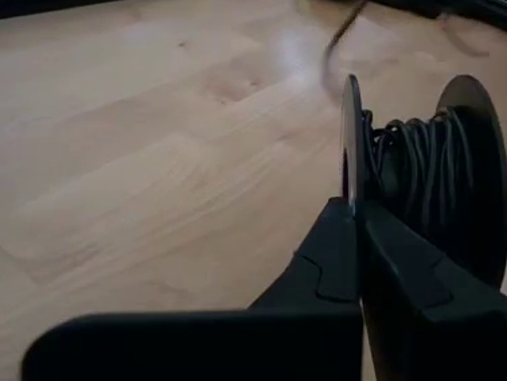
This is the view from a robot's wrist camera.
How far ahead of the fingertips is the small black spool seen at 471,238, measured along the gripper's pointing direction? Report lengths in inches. 0.2 inches.
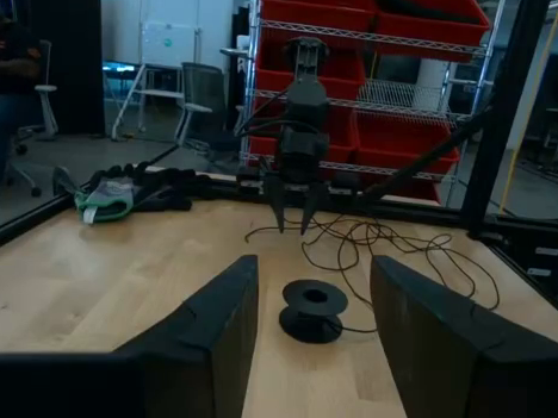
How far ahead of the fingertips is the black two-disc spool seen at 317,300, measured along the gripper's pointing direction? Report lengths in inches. 9.7 inches.
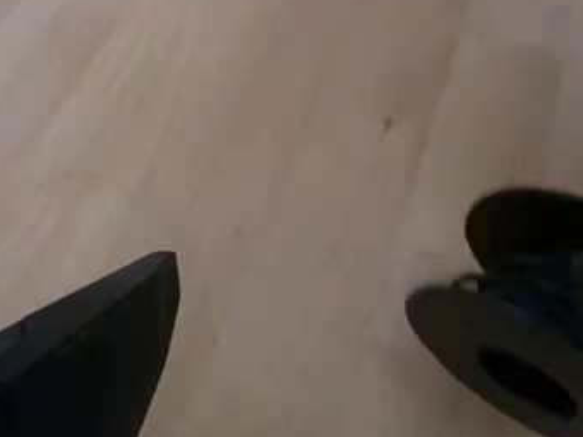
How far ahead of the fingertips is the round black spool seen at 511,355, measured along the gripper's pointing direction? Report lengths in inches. 0.5 inches.
